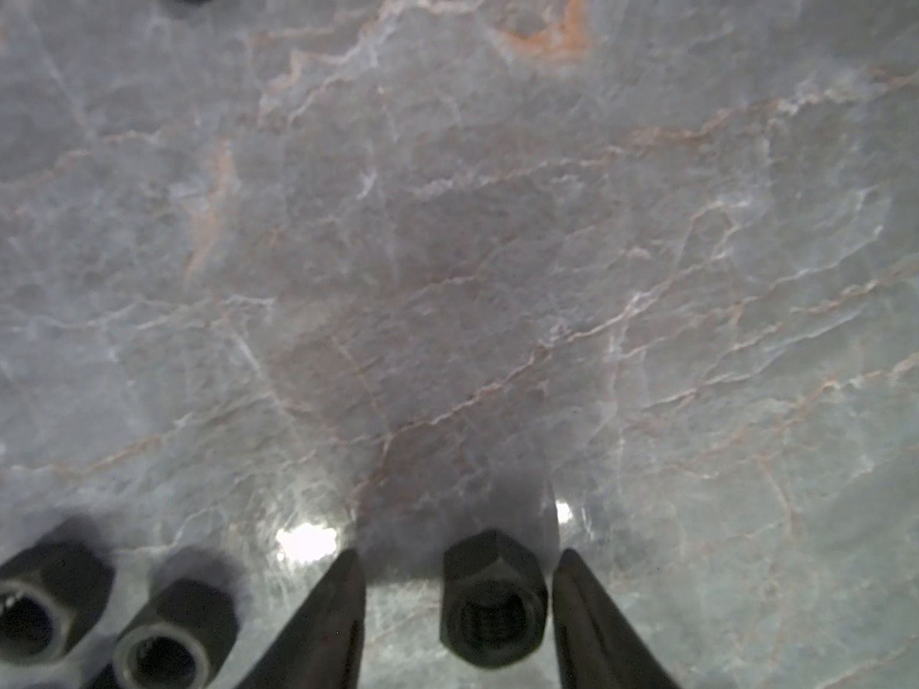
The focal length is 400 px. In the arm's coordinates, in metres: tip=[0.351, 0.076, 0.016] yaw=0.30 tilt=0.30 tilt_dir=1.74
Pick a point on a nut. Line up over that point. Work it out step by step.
Nut: at (493, 596)
Spot straight below the gripper: (454, 579)
Offset right in the picture ≈ 0.009 m
Offset up in the picture ≈ -0.002 m
Picture right, in the arm's axes = (cos(yaw), sin(yaw)) = (cos(0.30), sin(0.30)) = (0.955, 0.296)
Picture up, in the arm's axes = (-sin(yaw), cos(yaw)) = (-0.296, 0.955)
Move = offset right × picture right + offset up × picture up = 0.009 × (0.955, 0.296) + (-0.002) × (-0.296, 0.955) = (0.009, 0.001) m
Target = tip + move = (0.351, 0.076) + (0.009, 0.001) = (0.360, 0.077) m
Length of the move = √(0.009² + 0.001²) = 0.009 m
Already lined up (within 0.02 m)? 0.009 < 0.02, so yes
